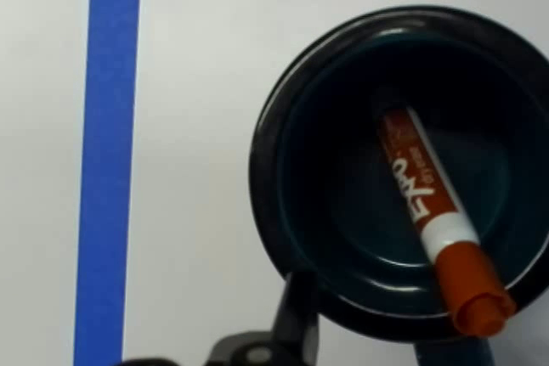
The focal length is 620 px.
I'm about to grab the marker. How wide is it? Tell me briefly. -> About 1.6 cm.
